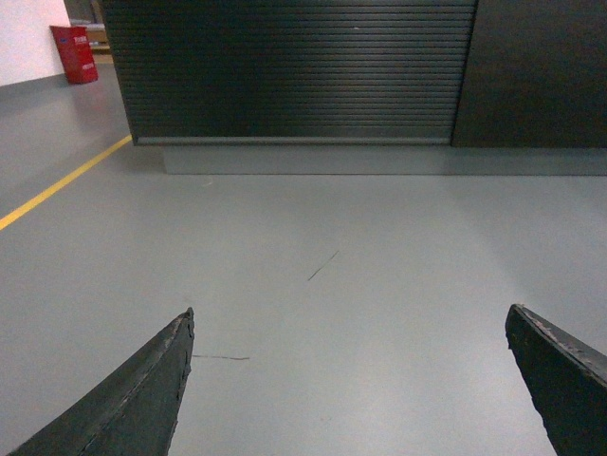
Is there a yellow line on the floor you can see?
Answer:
Yes, on the left.
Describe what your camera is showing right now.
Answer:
A smooth grey floor with a couple of thin dark marks stretches toward a dark, ribbed shutter-like surface, with two dark gripper fingers at the lower corners, a yellow line on the left and a red object in the far background.
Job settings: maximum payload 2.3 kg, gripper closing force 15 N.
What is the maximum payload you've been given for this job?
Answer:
The maximum payload is 2.3 kg.
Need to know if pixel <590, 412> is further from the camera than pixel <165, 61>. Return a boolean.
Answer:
False
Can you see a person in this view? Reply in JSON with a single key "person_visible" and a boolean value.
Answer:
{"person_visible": false}
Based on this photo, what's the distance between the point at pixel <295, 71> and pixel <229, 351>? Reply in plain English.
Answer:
It comes to 111.3cm.
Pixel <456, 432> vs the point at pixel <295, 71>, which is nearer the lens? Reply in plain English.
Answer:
The nearer one is pixel <456, 432>.
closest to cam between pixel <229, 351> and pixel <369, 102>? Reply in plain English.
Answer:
Pixel <229, 351> is the nearer one.
